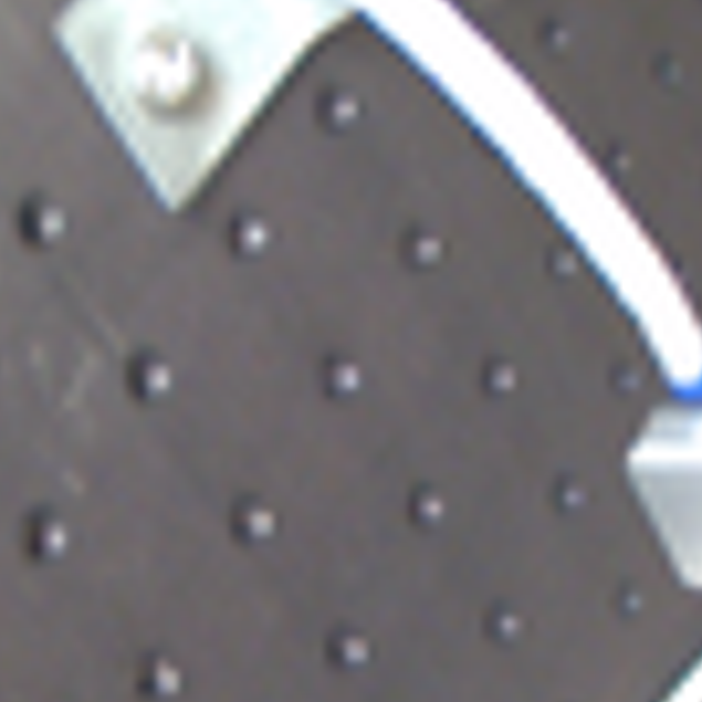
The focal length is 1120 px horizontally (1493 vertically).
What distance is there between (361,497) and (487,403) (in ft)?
0.101

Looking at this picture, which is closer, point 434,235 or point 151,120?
point 151,120

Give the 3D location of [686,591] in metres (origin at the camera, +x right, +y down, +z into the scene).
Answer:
(0.074, 0.040, 0.236)

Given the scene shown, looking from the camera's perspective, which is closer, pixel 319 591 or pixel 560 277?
pixel 319 591

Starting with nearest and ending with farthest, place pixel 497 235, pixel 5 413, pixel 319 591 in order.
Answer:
pixel 5 413
pixel 319 591
pixel 497 235

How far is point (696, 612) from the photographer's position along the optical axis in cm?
23.8

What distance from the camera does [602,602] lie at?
0.729ft

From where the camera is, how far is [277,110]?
18.7cm

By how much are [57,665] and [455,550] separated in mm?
76

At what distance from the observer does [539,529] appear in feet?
0.700

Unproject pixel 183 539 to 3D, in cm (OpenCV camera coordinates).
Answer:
(-2.7, 2.2, 17.4)

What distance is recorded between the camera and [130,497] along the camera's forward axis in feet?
0.557

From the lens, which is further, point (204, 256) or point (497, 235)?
point (497, 235)

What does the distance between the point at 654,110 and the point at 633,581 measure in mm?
78

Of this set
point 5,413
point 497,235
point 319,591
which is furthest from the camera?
point 497,235

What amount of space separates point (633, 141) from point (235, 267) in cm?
9.7

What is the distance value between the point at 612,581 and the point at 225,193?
102 mm

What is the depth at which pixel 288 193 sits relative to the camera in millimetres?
187

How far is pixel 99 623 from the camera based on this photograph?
16.6 cm

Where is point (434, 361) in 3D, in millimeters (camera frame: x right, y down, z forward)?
(15, 1, 202)

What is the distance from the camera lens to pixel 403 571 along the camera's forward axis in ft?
0.644

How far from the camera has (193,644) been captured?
0.174 meters

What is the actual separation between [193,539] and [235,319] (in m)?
0.028
